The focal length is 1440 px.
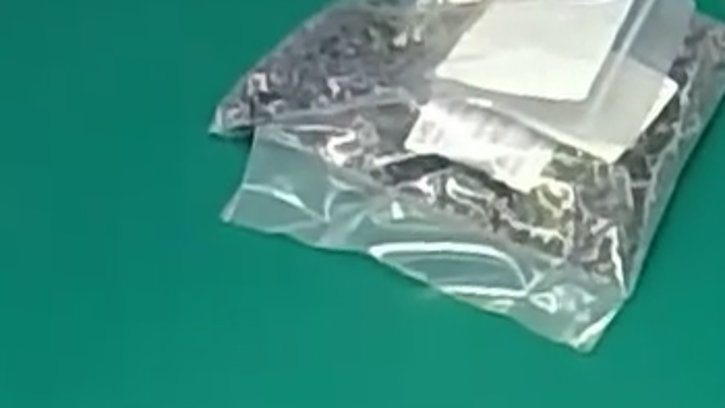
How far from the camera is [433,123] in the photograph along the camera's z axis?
0.46m

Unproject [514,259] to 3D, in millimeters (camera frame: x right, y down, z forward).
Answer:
(46, 17, 433)

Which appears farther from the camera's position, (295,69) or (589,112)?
(295,69)

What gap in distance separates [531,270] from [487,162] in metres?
0.04

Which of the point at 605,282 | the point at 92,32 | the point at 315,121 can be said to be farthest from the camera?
the point at 92,32

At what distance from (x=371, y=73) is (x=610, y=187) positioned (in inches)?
3.51

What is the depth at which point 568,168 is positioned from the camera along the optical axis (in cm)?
44.5

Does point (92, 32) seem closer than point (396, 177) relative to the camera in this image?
No

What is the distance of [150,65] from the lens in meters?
0.99

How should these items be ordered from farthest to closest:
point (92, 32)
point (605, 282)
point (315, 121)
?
1. point (92, 32)
2. point (315, 121)
3. point (605, 282)

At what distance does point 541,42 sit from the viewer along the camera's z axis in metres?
0.46

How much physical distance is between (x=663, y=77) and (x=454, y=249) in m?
0.09

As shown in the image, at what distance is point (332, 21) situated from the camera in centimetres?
50.8

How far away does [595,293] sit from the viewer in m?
0.42

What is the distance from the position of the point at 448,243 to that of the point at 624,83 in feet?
0.25

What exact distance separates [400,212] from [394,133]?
2.8 cm

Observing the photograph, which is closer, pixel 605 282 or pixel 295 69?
pixel 605 282

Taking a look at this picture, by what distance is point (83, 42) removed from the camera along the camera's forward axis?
1.01 meters

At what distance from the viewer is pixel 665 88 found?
0.46 metres

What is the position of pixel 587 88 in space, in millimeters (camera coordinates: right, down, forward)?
(70, -36, 448)

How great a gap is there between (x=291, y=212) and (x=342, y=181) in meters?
0.02

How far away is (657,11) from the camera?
479 millimetres

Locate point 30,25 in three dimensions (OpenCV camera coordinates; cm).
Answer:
(-22.8, -12.2, 100.2)
